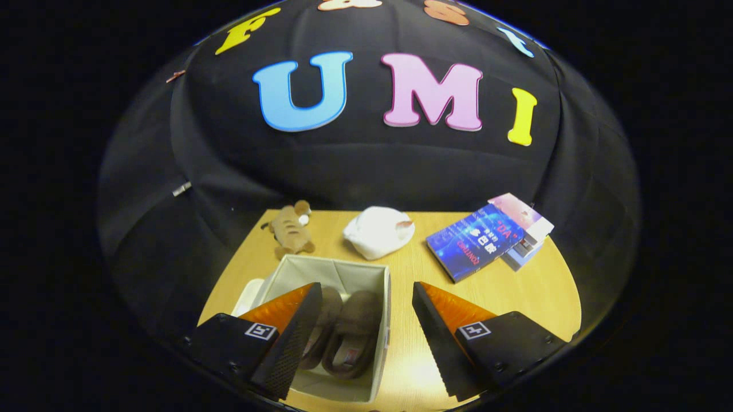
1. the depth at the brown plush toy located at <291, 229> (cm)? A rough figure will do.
54cm from the camera.
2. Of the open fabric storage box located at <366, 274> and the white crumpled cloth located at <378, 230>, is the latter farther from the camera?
yep
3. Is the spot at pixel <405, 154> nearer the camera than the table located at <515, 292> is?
nope
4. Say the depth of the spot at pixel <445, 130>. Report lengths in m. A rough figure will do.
0.53m, roughly.
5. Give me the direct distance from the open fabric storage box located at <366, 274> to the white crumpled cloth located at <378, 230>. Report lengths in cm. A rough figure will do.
Estimated: 16cm.
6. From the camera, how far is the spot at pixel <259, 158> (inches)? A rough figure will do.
23in.
